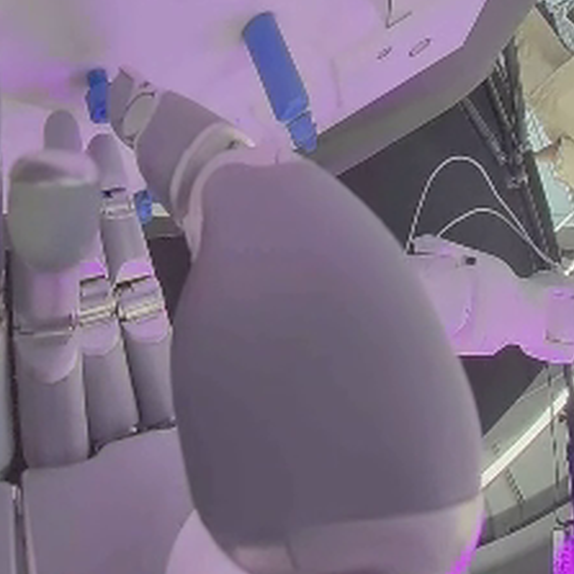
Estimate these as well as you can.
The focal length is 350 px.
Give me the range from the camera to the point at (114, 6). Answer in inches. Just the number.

3.7

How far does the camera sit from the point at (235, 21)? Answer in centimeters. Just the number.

14.1

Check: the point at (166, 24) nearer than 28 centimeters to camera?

Yes.

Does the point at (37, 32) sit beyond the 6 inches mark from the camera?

No.

